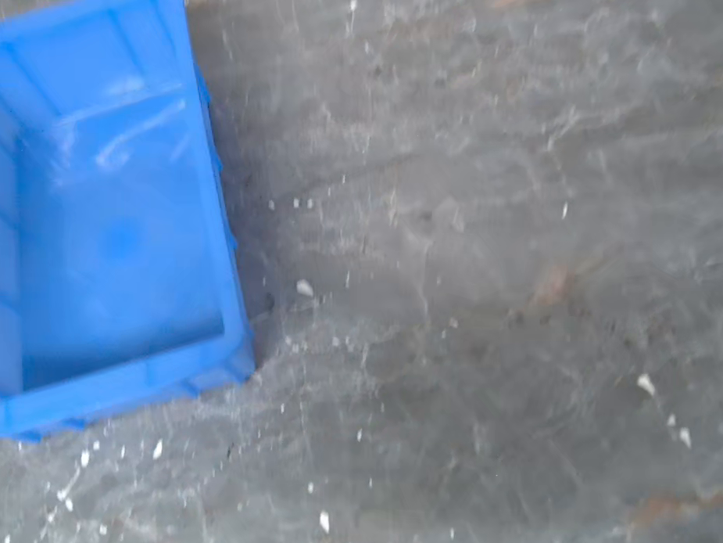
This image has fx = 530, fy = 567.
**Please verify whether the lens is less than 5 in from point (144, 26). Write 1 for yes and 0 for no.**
0

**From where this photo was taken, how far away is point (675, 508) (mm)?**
Point (675, 508) has a depth from the camera of 216 mm.

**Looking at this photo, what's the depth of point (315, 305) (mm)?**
The camera is separated from point (315, 305) by 259 mm.

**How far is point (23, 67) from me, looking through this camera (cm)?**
Looking through the camera, point (23, 67) is about 28.2 cm away.

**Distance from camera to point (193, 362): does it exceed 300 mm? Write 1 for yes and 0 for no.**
0

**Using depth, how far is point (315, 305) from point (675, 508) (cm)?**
The vector from point (315, 305) to point (675, 508) has a length of 17.4 cm.

